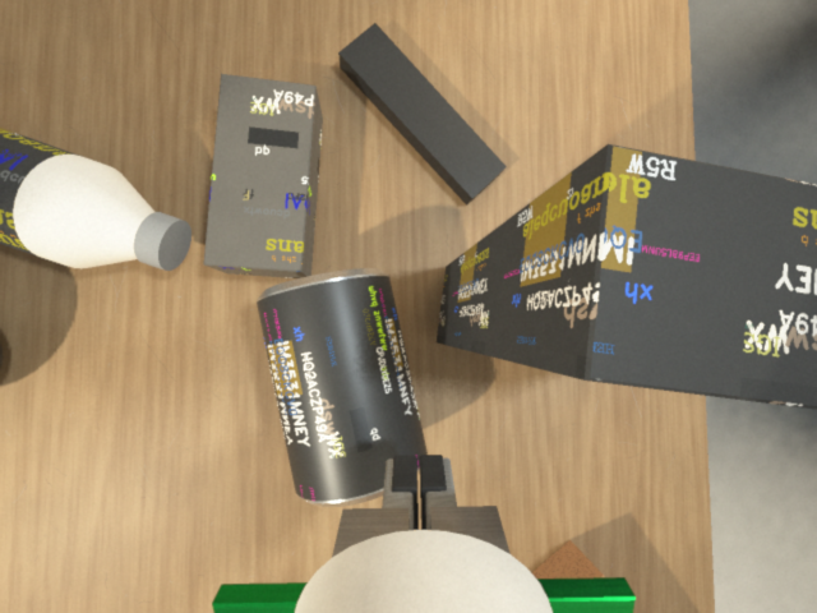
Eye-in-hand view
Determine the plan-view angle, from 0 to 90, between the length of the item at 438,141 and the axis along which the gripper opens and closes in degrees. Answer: ~48 deg
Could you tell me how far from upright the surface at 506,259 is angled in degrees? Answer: ~0 deg
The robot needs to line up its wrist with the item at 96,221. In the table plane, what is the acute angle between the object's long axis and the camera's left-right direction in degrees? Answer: ~19 deg
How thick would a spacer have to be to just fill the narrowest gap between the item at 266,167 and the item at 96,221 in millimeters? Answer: ~14 mm
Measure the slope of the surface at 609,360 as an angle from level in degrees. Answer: ~0 deg
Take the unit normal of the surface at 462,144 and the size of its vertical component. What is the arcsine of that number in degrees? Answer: ~90 deg
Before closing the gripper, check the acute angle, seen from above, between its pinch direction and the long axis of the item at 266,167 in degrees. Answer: ~85 deg
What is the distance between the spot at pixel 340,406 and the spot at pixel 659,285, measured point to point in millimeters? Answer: ~136 mm
